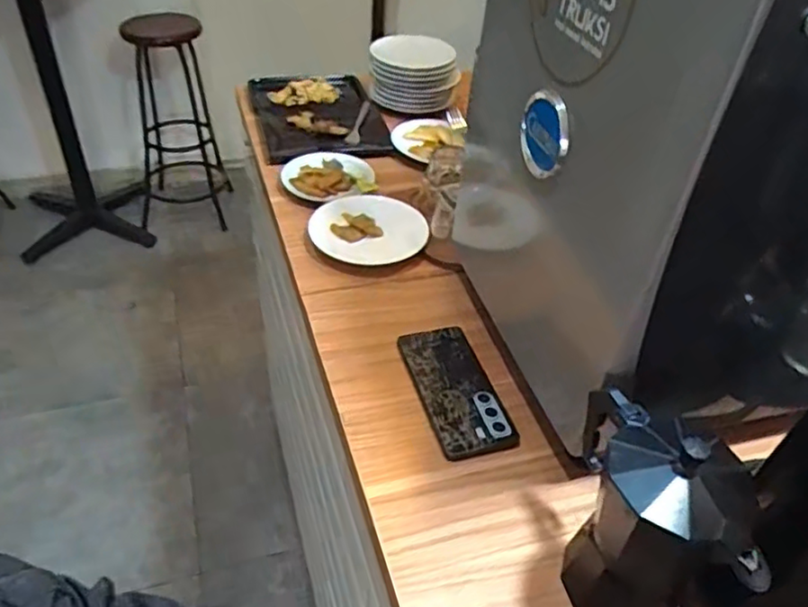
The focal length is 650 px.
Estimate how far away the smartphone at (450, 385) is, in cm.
67.7
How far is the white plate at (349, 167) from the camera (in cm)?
96.4
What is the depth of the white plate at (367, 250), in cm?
88.3
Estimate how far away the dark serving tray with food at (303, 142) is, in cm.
111.4
